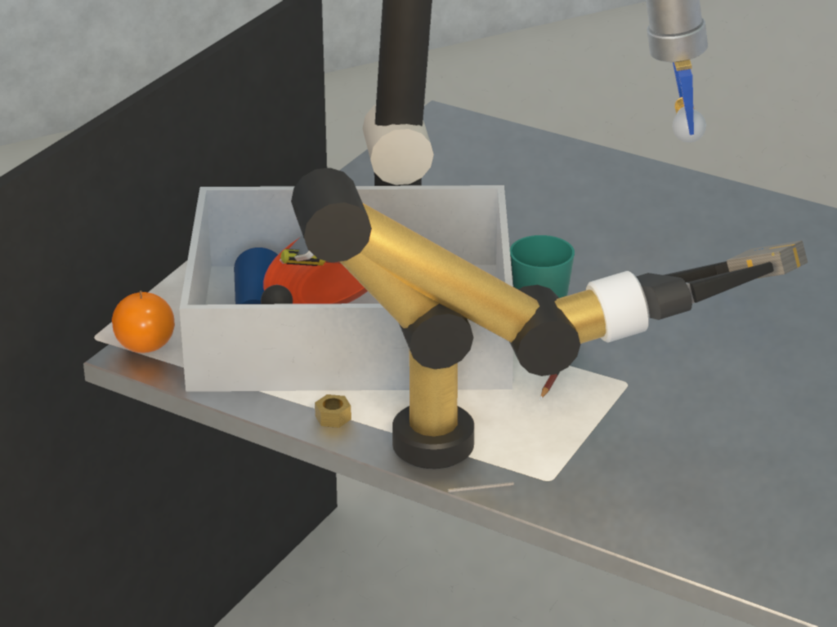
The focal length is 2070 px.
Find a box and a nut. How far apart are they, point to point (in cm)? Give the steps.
Box: at (774, 255), depth ≈ 236.3 cm
Nut: at (333, 411), depth ≈ 246.1 cm
Offset across the image ≈ 54.0 cm
Depth offset = 246.1 - 236.3 = 9.8 cm
Total distance = sqrt(offset across the image^2 + depth offset^2) = sqrt(54.0^2 + 9.8^2) = 54.9 cm
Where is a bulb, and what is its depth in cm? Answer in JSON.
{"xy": [683, 126], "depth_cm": 280.5}
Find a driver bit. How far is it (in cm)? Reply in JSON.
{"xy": [481, 486], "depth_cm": 236.3}
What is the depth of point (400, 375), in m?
2.52
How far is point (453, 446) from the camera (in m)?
2.38
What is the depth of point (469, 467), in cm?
240.0
